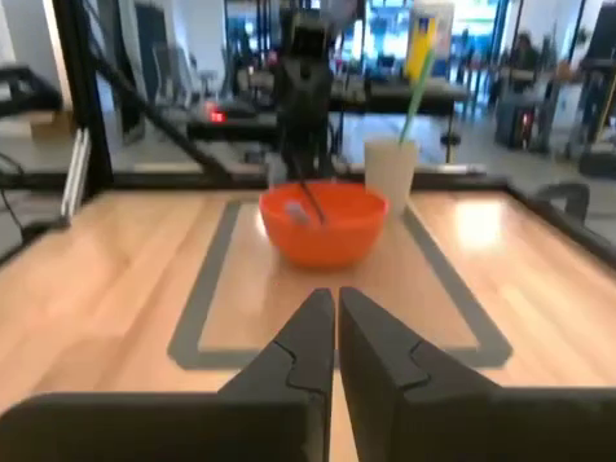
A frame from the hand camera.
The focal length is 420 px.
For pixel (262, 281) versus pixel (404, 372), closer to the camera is pixel (404, 372).
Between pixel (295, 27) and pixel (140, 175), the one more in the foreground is pixel (295, 27).
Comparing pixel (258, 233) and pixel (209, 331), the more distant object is pixel (258, 233).
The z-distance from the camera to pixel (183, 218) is 0.629 m.
